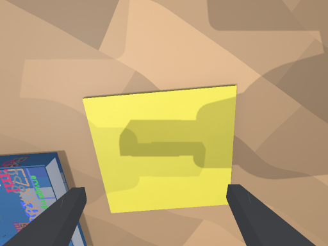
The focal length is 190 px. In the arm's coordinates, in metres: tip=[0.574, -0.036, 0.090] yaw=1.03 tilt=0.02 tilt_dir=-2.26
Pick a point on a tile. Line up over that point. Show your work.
Tile: at (164, 146)
Spot straight below the gripper: (158, 154)
Error right in the image ≈ 0.004 m
Error up in the image ≈ 0.006 m
Image right, in the arm's axes = (cos(yaw), sin(yaw)) = (cos(1.03), sin(1.03)) = (0.515, 0.857)
Image up, in the arm's axes = (-sin(yaw), cos(yaw)) = (-0.857, 0.515)
Move = error right × image right + error up × image up = 0.004 × (0.515, 0.857) + 0.006 × (-0.857, 0.515) = (-0.003, 0.007) m
New position = tip + move = (0.574, -0.036) + (-0.003, 0.007) = (0.571, -0.029) m
Distance to move = √((-0.003)² + 0.007²) = 0.008 m
Lined up to begin with (within 0.02 m)? 0.008 < 0.02, so yes
